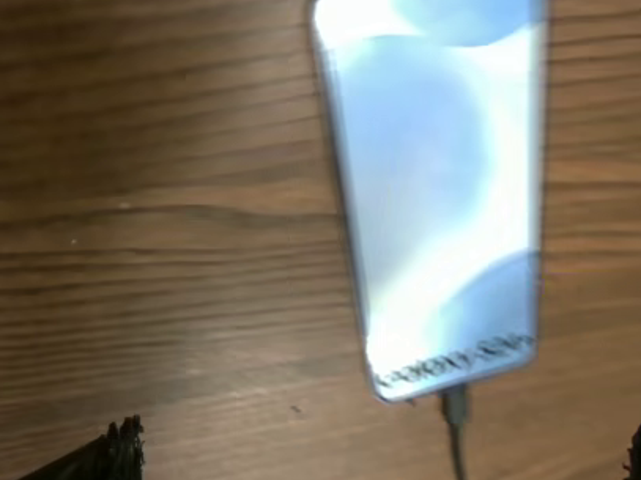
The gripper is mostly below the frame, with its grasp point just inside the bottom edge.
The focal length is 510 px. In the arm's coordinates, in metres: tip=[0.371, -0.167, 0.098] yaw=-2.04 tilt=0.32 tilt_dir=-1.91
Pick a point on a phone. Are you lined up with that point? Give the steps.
Phone: pixel (430, 59)
Where the gripper would land: (296, 259)
Offset right in the image ≈ 0.046 m
Offset up in the image ≈ 0.069 m
Image right, in the arm's axes = (cos(yaw), sin(yaw)) = (cos(-2.04), sin(-2.04)) = (-0.452, -0.892)
Image up, in the arm's axes = (-sin(yaw), cos(yaw)) = (0.892, -0.452)
Move = offset right × image right + offset up × image up = 0.046 × (-0.452, -0.892) + 0.069 × (0.892, -0.452) = (0.041, -0.072) m
New position = tip + move = (0.371, -0.167) + (0.041, -0.072) = (0.412, -0.239) m
Length of the move = √(0.041² + (-0.072)²) = 0.083 m
Lined up (within 0.02 m)? 0.083 ≥ 0.02, so no
